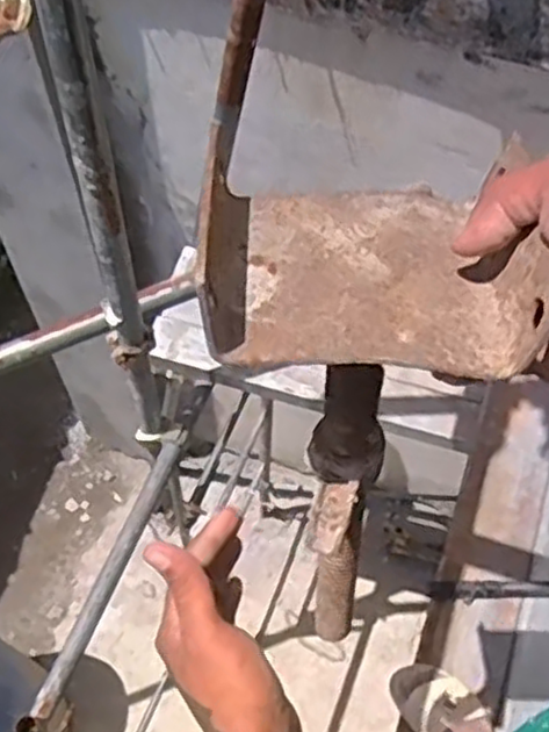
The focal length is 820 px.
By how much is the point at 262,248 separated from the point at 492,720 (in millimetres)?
1213

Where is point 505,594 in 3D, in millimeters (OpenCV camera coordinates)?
(425, 422, 1510)

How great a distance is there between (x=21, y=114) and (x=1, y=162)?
0.194 meters

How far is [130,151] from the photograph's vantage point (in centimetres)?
223.3

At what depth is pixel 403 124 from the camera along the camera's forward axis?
1.862m

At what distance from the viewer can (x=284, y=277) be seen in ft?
1.317

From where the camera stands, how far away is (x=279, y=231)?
1.399 ft

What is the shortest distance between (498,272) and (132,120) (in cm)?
188.8

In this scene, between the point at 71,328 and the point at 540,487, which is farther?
the point at 540,487

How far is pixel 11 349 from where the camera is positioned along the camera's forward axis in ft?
4.753

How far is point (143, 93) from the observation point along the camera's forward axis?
204.3 centimetres

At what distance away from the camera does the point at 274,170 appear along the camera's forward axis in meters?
2.024

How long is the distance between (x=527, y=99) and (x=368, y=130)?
347 mm

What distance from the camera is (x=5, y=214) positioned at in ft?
8.071

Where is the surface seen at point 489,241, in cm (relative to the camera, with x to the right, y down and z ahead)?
(9.6, -5.6, 38.2)

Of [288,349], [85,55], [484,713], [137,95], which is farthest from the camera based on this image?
[137,95]

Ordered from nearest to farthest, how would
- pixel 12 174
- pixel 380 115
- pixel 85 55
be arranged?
pixel 85 55 → pixel 380 115 → pixel 12 174

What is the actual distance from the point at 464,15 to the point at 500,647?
1.161 metres

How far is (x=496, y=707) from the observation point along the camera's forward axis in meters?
1.406

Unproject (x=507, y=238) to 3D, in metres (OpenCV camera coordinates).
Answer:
(0.104, -0.057, 0.381)

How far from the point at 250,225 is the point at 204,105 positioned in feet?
5.453

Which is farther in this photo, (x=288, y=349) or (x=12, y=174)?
(x=12, y=174)

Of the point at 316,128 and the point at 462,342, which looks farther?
the point at 316,128
